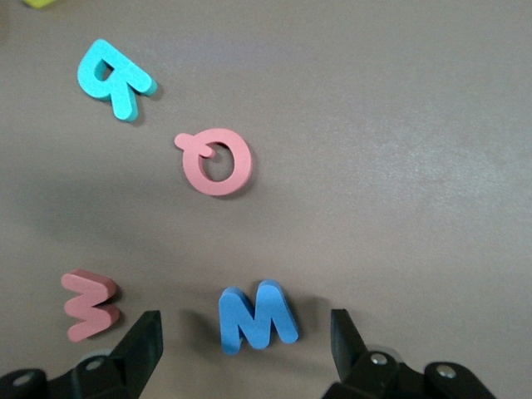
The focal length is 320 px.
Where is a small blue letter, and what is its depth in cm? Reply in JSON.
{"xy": [126, 78], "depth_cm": 15.1}
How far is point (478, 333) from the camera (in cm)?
15.7
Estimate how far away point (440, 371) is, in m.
0.098
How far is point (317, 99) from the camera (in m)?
0.154
